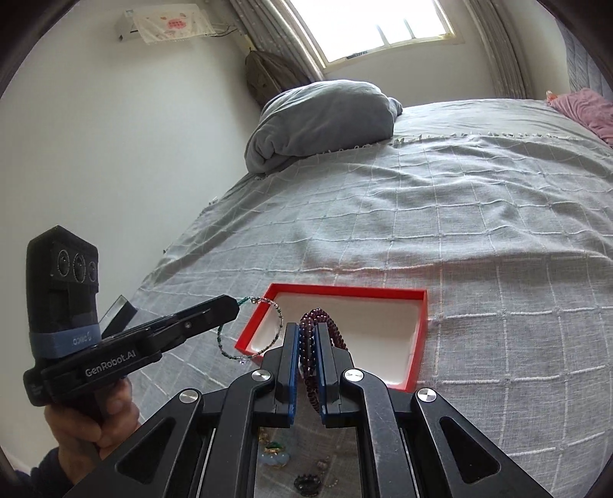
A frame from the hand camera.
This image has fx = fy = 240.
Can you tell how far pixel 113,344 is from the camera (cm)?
8.3 cm
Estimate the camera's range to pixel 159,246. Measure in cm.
129.3 cm
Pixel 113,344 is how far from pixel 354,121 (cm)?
79.6 cm
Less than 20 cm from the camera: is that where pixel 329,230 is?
no
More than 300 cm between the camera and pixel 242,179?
no
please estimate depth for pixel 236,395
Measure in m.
0.066 m
